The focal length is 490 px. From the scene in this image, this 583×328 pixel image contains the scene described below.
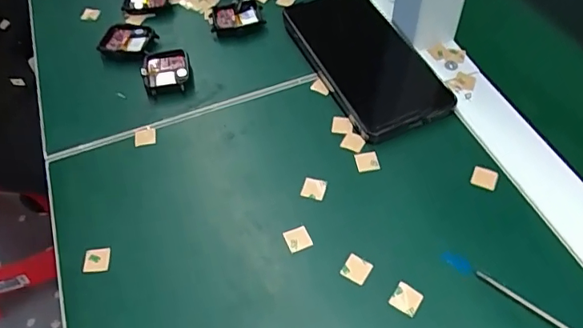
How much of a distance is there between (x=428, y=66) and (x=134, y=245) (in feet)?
0.855

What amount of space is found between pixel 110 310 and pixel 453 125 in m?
0.264

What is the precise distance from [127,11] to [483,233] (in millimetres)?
370

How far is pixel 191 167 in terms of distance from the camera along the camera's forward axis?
13.95 inches

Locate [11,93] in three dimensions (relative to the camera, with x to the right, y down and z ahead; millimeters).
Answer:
(-395, -100, 696)

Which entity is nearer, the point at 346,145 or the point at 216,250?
the point at 216,250

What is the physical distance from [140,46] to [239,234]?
0.208 meters

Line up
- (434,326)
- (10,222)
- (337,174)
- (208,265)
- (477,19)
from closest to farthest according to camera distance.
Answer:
(434,326) → (208,265) → (337,174) → (477,19) → (10,222)

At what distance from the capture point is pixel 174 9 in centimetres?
46.4

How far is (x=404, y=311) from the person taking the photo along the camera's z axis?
285mm

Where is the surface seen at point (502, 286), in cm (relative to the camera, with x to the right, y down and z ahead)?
(12.4, 7.2, 28.9)

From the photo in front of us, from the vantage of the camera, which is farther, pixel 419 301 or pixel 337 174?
pixel 337 174

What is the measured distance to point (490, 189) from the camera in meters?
0.334

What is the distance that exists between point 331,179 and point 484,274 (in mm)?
115

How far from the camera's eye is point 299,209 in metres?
0.332

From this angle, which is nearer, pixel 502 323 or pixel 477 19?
pixel 502 323

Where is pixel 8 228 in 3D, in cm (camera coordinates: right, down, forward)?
(-68.8, 15.7, 119.8)

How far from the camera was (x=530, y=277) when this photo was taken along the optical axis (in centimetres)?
29.1

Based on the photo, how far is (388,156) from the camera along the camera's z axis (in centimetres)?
35.3

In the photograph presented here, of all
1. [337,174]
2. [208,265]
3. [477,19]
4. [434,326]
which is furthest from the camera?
[477,19]

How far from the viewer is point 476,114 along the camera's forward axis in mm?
363

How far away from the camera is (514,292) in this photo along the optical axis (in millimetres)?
287

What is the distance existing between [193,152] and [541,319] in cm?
24.9
